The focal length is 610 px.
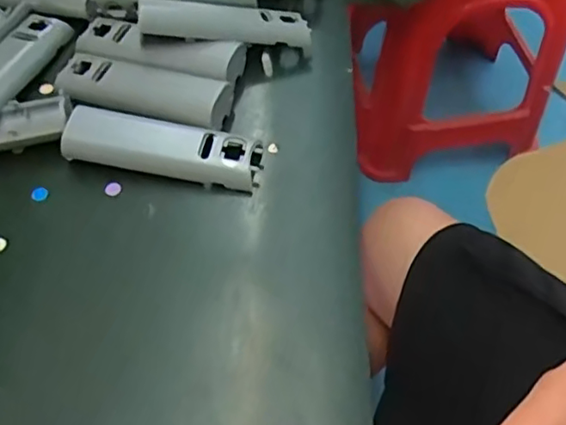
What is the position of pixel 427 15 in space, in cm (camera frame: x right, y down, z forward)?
(25.7, -34.9, 107.7)

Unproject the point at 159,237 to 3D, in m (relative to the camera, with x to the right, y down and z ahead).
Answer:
(-0.064, 0.013, 0.314)

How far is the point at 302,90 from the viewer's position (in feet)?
1.24

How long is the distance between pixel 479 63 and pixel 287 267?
1.42m

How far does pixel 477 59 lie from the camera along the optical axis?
156.4 centimetres

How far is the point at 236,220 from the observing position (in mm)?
323

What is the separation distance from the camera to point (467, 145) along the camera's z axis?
1.27 meters

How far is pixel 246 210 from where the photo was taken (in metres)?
0.33

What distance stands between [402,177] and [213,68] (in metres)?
1.04

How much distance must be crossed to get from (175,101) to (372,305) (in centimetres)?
41.4

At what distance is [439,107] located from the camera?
1.73 meters

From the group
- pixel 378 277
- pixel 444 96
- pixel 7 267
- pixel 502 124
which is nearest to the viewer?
pixel 7 267

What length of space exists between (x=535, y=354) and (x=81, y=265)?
0.36 metres

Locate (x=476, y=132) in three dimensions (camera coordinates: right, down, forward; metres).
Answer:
(0.396, -0.163, 1.246)

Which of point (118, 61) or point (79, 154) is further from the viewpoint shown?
point (118, 61)

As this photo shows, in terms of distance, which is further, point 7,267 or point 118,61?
point 118,61

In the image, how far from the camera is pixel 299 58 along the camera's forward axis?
0.39 metres

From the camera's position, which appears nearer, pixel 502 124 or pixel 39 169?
pixel 39 169

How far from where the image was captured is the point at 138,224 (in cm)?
31.7

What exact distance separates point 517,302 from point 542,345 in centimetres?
3.9

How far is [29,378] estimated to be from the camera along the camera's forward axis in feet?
0.89

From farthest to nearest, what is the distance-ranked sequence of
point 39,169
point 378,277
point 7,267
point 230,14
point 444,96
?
point 444,96
point 378,277
point 230,14
point 39,169
point 7,267
